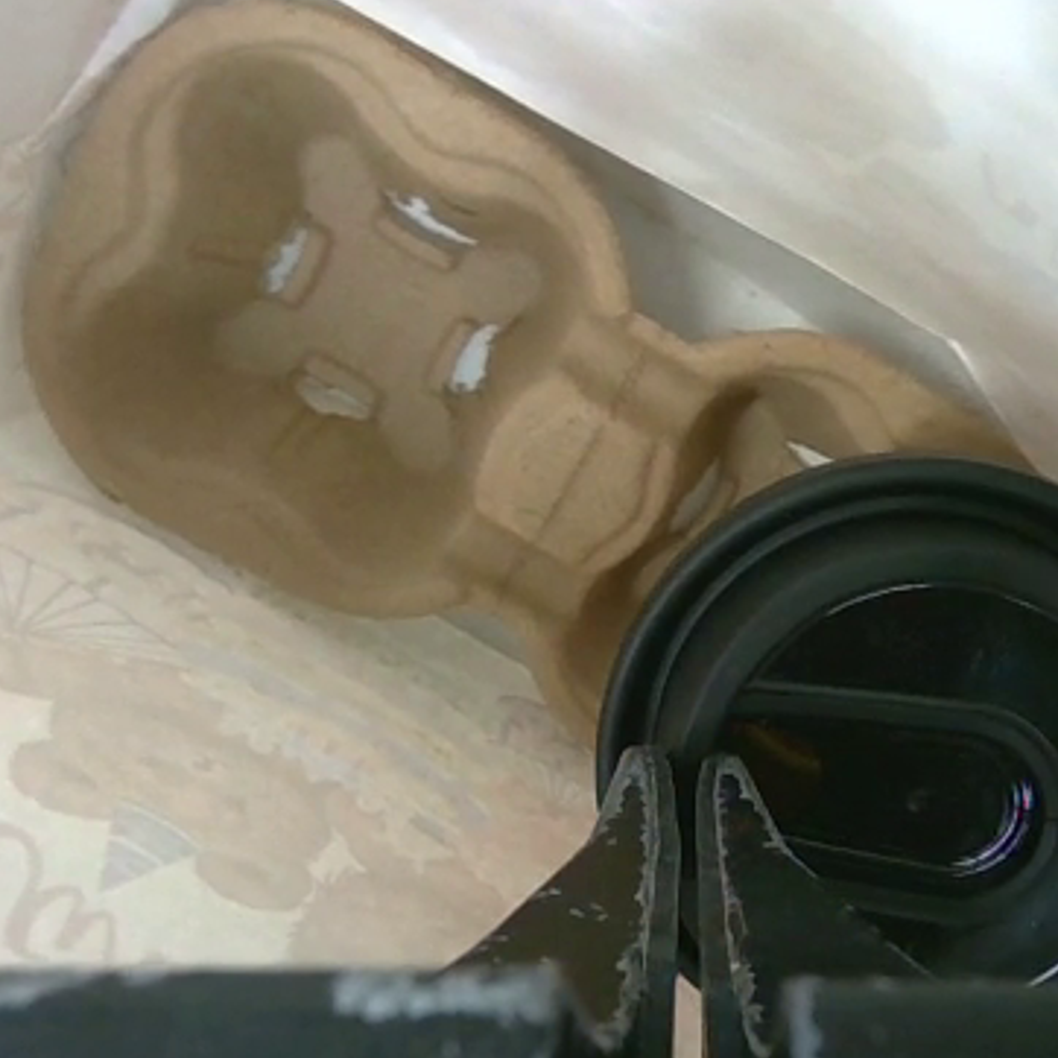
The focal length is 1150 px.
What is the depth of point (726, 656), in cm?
14.7
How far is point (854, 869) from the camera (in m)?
0.156
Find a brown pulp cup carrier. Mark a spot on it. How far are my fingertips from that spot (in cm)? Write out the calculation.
Where the fingertips would meet: pixel (687, 775), depth: about 14.9 cm
Brown pulp cup carrier: pixel (334, 334), depth: about 25.3 cm
Forward = object depth - fingertip depth = 25.3 - 14.9 = 10.4 cm
Right of the fingertips: about -8.0 cm
Down from the fingertips: about -8.4 cm
Straight-line distance = sqrt(forward^2 + right^2 + down^2) = sqrt(10.4^2 + (-8.0)^2 + (-8.4)^2) = 15.6 cm
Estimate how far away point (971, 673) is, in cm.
15.4
